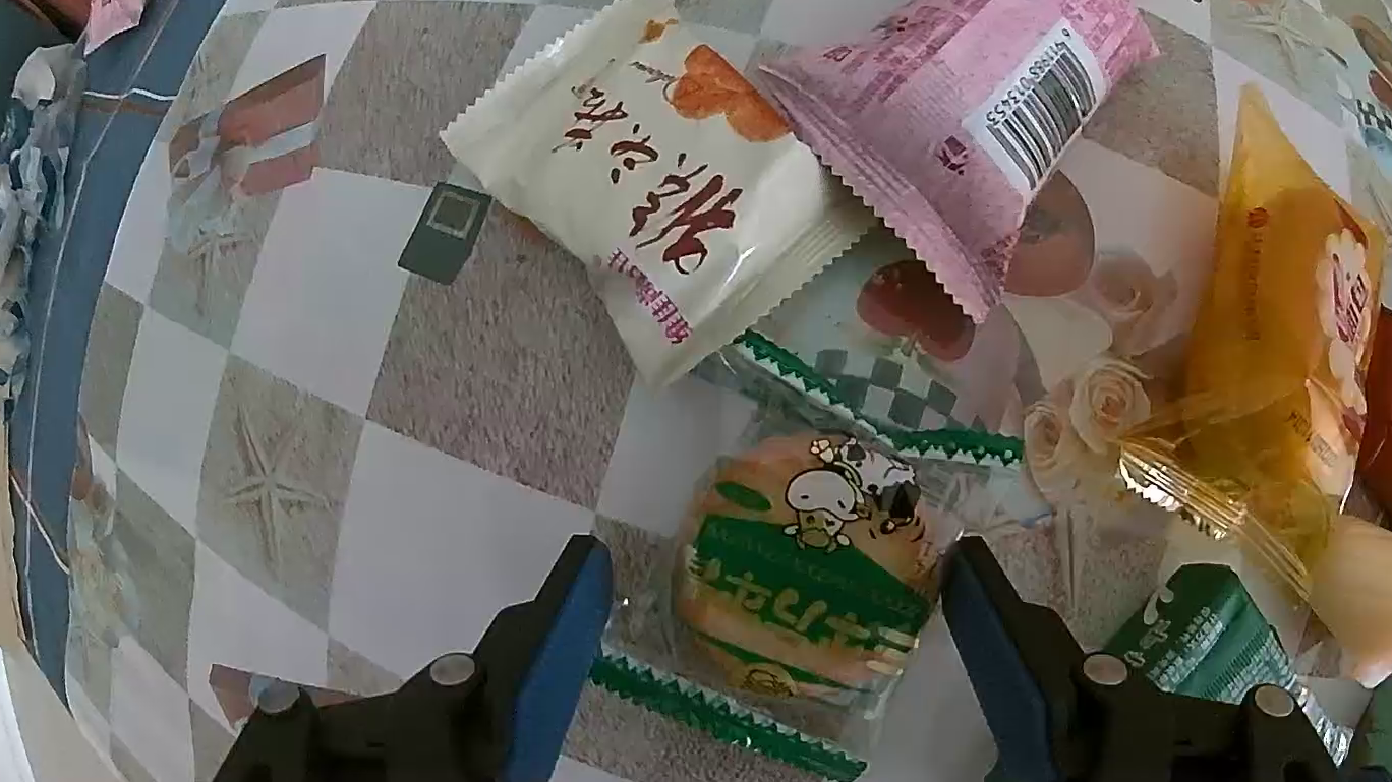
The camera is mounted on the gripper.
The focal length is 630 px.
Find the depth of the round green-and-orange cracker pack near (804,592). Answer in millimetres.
105 millimetres, roughly.
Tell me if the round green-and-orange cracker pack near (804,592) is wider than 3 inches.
No
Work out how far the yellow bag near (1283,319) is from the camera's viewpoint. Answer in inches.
Somewhere near 3.6 inches.
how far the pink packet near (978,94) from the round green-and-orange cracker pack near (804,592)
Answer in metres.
About 0.095 metres, straight-line.
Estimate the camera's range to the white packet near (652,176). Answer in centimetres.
Around 11.8 centimetres.
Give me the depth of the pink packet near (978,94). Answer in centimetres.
Approximately 10.1 centimetres.
